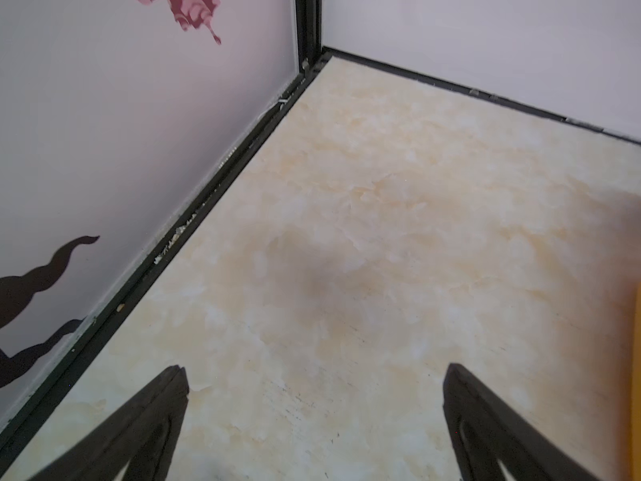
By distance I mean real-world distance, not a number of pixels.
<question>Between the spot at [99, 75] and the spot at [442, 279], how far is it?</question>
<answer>approx 329 mm</answer>
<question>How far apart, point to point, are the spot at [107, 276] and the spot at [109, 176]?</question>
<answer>Approximately 99 mm.</answer>
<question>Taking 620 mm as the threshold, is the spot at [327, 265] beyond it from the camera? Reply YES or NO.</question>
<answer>NO</answer>
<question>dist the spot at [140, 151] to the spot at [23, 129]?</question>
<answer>Just about 86 mm.</answer>
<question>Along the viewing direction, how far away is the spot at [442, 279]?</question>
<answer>Roughly 252 mm.</answer>
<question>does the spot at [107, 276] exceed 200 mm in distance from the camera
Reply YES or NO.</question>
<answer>YES</answer>
